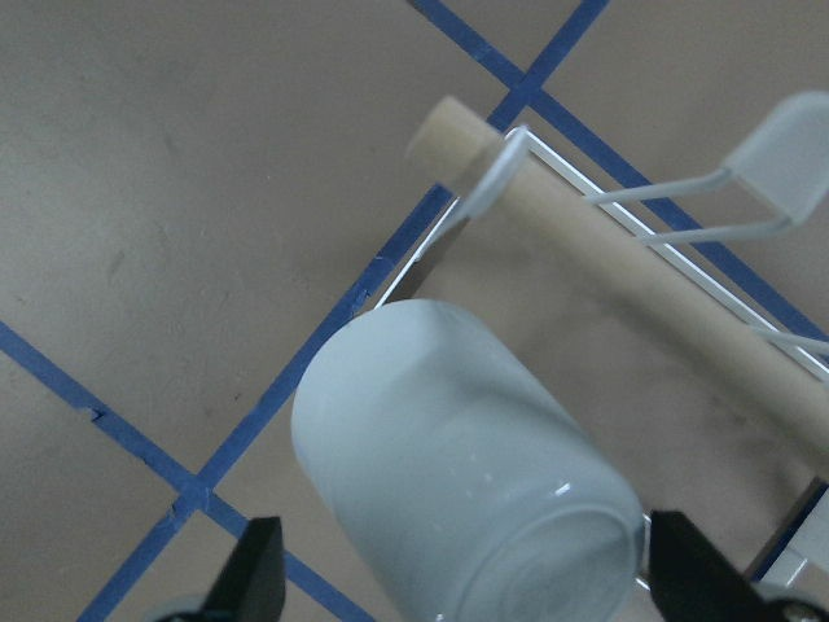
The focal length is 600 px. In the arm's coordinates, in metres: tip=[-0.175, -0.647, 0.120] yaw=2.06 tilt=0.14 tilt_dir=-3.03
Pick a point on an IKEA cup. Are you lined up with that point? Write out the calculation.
IKEA cup: at (455, 480)
Spot straight below the gripper: (462, 532)
Offset right in the picture ≈ -0.006 m
Offset up in the picture ≈ 0.021 m
Picture right, in the arm's axes = (cos(yaw), sin(yaw)) = (cos(2.06), sin(2.06)) = (-0.470, 0.883)
Picture up, in the arm's axes = (-sin(yaw), cos(yaw)) = (-0.883, -0.470)
Move = offset right × picture right + offset up × picture up = -0.006 × (-0.470, 0.883) + 0.021 × (-0.883, -0.470) = (-0.016, -0.015) m
Target = tip + move = (-0.175, -0.647) + (-0.016, -0.015) = (-0.191, -0.662) m
Distance to move = √((-0.016)² + (-0.015)²) = 0.022 m
Lined up (within 0.02 m)? 0.022 ≥ 0.02, so no
